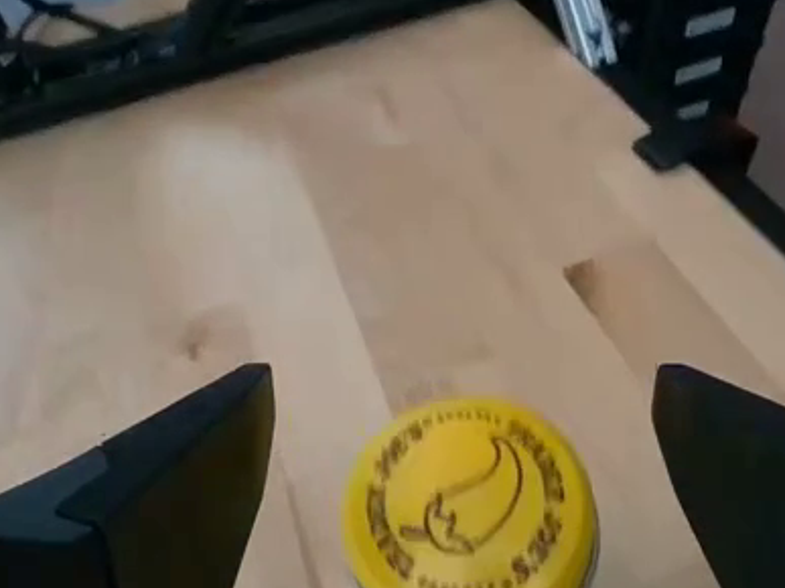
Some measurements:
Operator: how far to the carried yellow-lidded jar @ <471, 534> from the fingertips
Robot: Around 1.0 inches to the carried yellow-lidded jar @ <471, 534>.
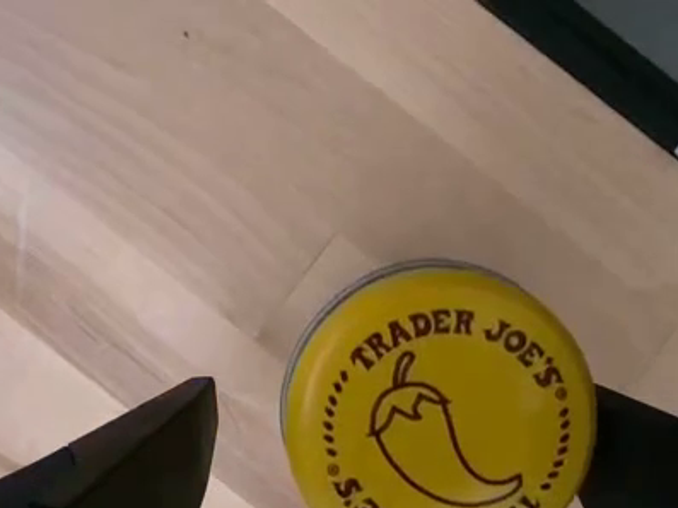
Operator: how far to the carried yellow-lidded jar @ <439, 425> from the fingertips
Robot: Around 1.1 inches to the carried yellow-lidded jar @ <439, 425>.
